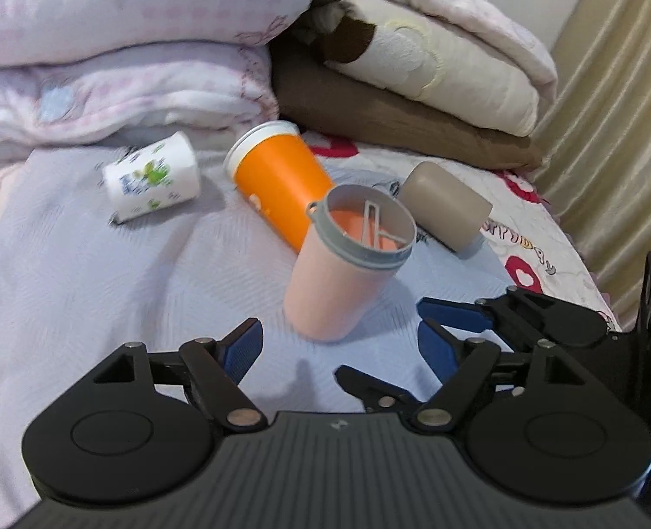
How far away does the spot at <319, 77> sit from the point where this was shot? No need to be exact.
45 centimetres
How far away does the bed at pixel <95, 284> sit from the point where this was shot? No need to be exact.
21 centimetres
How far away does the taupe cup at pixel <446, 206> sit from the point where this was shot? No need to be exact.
36 centimetres
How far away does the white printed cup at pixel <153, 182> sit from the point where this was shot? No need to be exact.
24 centimetres
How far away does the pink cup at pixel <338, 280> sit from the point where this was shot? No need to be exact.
19 centimetres
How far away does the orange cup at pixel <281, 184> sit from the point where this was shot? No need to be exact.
28 centimetres
